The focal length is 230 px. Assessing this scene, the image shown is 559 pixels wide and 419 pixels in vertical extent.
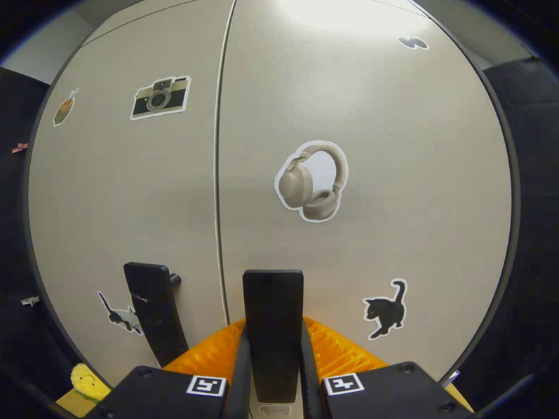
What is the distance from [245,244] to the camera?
13.2cm

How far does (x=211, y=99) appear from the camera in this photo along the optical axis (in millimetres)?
127

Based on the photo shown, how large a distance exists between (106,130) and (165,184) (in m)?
0.08

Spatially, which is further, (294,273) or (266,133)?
(266,133)

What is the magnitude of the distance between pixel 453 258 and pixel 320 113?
0.501ft

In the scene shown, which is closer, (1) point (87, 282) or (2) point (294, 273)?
(2) point (294, 273)

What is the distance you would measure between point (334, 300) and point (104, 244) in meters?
0.18

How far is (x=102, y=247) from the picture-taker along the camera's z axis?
0.446ft

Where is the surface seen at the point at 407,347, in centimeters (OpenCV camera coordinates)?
(11.1, 13.2, 13.4)

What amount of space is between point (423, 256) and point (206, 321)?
0.530 feet

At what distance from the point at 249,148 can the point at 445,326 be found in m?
0.23

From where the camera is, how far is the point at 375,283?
0.431 feet

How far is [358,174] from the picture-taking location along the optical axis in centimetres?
12.8

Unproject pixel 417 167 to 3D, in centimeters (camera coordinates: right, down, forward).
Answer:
(9.2, -3.3, 12.7)

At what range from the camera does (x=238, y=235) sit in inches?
5.20

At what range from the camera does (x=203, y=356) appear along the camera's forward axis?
78mm

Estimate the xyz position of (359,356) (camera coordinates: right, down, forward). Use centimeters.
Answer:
(3.6, 7.2, 7.4)

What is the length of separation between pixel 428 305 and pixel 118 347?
29.0 centimetres

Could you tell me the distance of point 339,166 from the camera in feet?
0.42

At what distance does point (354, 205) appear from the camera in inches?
5.10

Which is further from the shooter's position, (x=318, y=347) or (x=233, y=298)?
(x=233, y=298)
